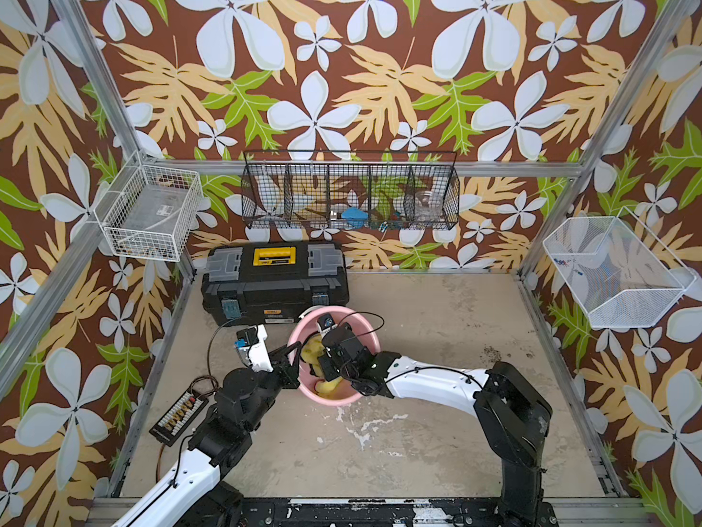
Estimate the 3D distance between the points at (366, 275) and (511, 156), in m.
0.558
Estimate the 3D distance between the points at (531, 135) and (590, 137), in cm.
15.3
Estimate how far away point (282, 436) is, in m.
0.879
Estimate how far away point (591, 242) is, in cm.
94.5
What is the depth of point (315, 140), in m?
0.911
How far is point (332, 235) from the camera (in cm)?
116.1
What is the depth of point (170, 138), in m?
0.910
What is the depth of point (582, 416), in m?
0.954
